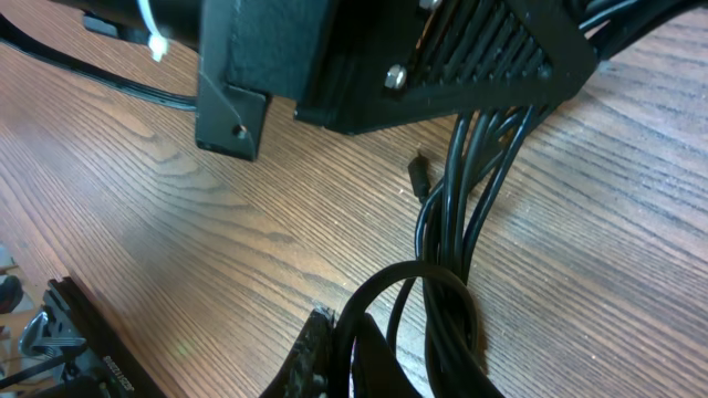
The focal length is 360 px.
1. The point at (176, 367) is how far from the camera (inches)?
12.6 inches
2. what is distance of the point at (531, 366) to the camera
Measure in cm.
19.1 centimetres
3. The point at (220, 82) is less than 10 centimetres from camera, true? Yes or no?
Yes
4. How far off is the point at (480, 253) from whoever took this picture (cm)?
20.3 centimetres
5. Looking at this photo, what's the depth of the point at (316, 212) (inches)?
10.0 inches
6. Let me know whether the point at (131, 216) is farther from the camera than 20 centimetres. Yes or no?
Yes
